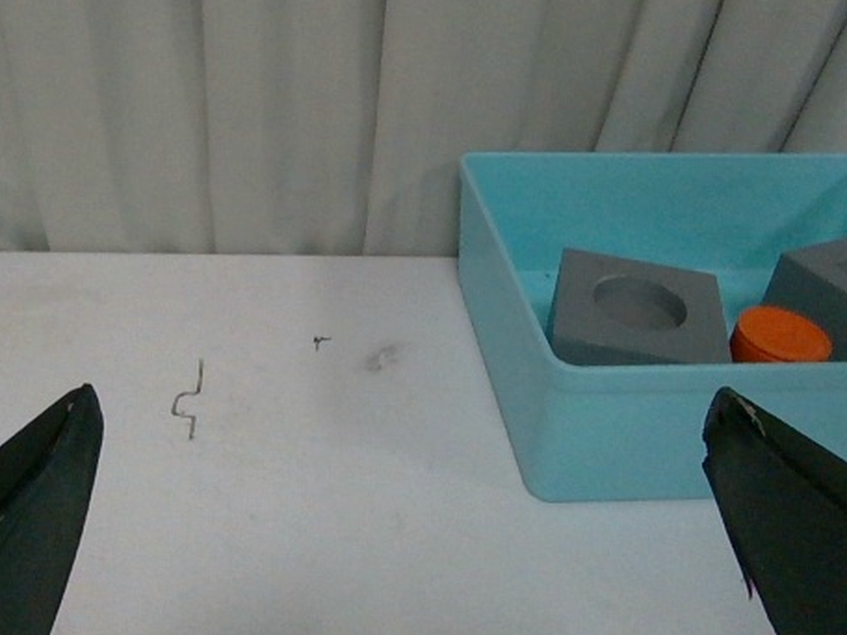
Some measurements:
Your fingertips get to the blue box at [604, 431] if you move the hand 132 mm right, 195 mm down and 191 mm forward.
